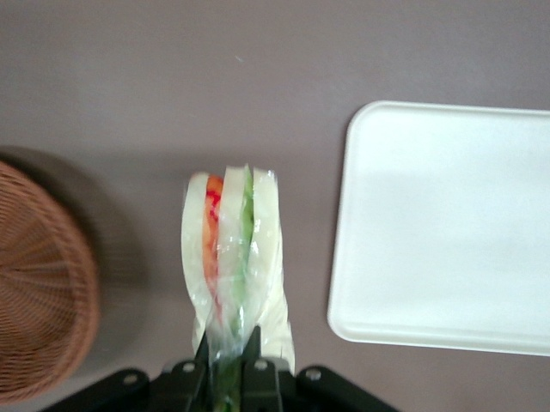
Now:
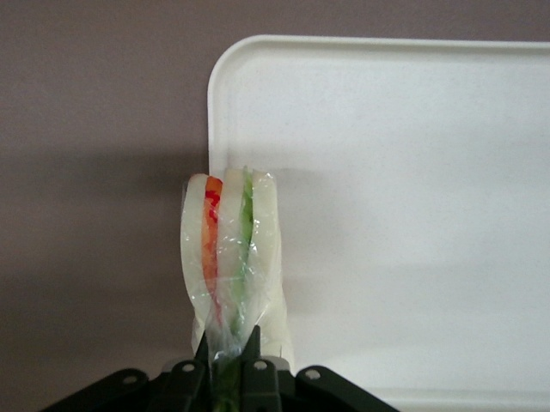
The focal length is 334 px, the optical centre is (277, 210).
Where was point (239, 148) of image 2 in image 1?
[362, 165]
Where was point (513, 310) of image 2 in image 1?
[531, 278]
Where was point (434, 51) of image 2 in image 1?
[491, 111]
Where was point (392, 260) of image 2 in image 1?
[453, 241]
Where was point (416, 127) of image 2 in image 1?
[475, 157]
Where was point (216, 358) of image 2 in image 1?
on the gripper
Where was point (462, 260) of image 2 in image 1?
[499, 243]
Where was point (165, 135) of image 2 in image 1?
[316, 155]
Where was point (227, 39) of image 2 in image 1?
[362, 98]
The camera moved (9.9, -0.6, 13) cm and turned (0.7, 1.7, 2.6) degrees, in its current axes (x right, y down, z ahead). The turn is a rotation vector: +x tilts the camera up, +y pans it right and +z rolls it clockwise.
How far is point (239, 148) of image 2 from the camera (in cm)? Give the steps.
Match in image 1: (362, 165)
Lens distortion: small
Corrected for the turn = (362, 165) rotated by (-0.7, -1.7, -2.6) degrees = (349, 166)
Shift in x = 349 - 239 = 110 px
Pixels from centre = 349 - 277 = 72 px
Depth = (focal length * move right - pixels from centre * move ahead) / shift = (334 * 9.9 - 72 * 13) / 110 = (3306.6 - 936) / 110 = 2370.6 / 110 = 21.6 cm
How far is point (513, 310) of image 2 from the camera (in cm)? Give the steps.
Match in image 1: (531, 278)
Lens distortion: small
Corrected for the turn = (531, 278) rotated by (-0.7, -1.7, -2.6) degrees = (519, 270)
Shift in y = 270 - 310 = -40 px
Pixels from centre = 270 - 210 = 60 px
Depth = (focal length * move down - pixels from centre * move ahead) / shift = (334 * (-0.6) - 60 * 13) / (-40) = (-200.4 - 780) / (-40) = -980.4 / (-40) = 24.5 cm
